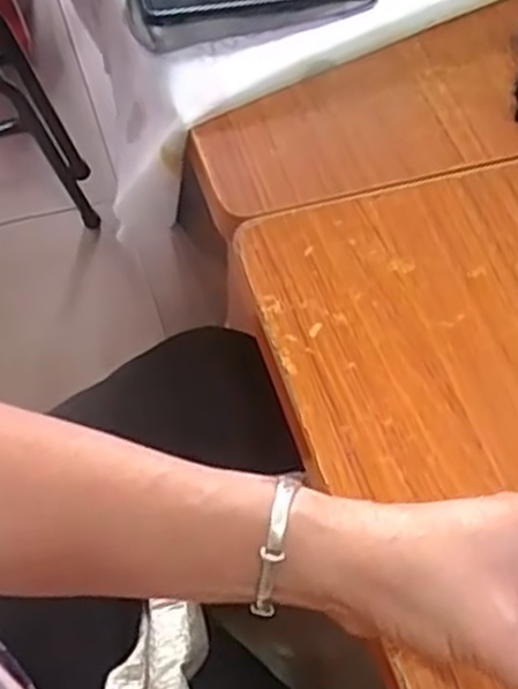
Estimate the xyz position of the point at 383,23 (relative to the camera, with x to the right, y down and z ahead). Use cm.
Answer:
(8.6, -22.0, 55.6)

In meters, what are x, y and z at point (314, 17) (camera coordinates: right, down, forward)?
(0.039, -0.224, 0.558)

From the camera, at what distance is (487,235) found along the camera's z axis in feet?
1.588

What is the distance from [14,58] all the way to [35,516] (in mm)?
734

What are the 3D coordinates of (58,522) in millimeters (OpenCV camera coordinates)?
(-78, 70, 322)

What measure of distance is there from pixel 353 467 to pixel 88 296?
82.1 centimetres

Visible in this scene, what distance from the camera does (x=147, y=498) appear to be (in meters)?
0.317

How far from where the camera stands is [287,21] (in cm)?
55.8

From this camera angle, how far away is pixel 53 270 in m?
1.165

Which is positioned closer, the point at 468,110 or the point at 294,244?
the point at 294,244

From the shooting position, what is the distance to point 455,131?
0.524m

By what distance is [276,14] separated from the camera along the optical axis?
559 millimetres

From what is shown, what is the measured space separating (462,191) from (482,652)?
0.297m

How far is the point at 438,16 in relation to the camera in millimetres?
564

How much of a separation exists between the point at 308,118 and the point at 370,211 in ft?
0.272

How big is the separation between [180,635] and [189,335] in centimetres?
22.7

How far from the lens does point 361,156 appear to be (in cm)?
50.3

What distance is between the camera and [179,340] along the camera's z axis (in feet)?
1.981

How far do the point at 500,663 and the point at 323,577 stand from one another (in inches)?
2.79
